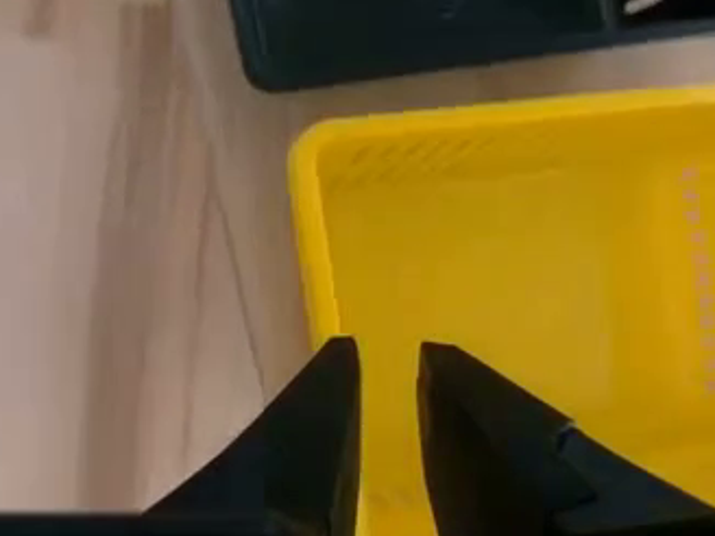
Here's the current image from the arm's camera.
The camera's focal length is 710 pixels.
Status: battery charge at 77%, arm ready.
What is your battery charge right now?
My battery charge is at 77%.

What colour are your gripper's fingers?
Black

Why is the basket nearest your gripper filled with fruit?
It isn't filled with fruit; the part of the basket in view looks empty.

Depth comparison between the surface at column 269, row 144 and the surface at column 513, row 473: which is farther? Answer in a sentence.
The farther one is the surface at column 269, row 144.

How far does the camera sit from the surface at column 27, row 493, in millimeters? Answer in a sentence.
I'd estimate 335 mm.

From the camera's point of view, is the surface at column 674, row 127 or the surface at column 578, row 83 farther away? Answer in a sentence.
The surface at column 578, row 83 is the farther one.

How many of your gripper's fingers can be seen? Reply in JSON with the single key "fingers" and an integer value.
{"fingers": 2}

